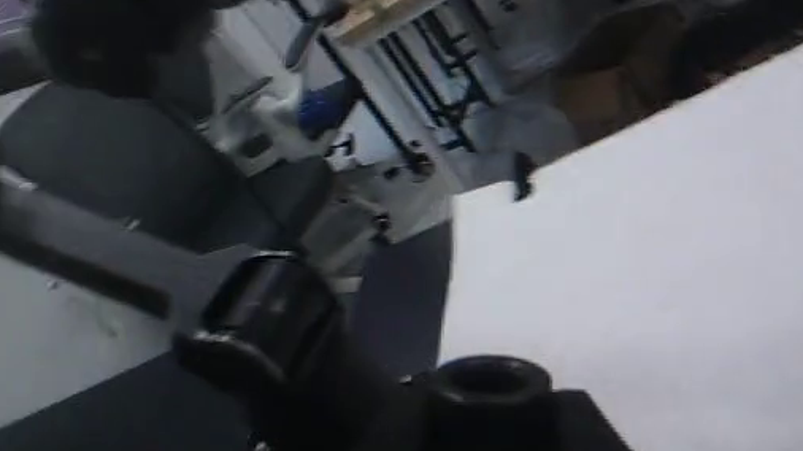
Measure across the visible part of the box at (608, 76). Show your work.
Real span ≈ 35.2 cm
Opposite edges: (557, 102), (677, 42)
Apparent span = √((677 − 557)² + (102 − 42)²) = 134 px
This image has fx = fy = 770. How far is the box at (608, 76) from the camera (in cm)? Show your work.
Distance from the camera = focal length × real span / apparent span = 770 × 35.2 / 134 = 202.3 cm
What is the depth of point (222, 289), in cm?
52.6
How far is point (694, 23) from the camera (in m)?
2.068
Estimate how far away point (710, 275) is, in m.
0.542
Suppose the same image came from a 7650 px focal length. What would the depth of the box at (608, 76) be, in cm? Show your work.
Distance from the camera = focal length × real span / apparent span = 7650 × 35.2 / 134 = 2009.6 cm
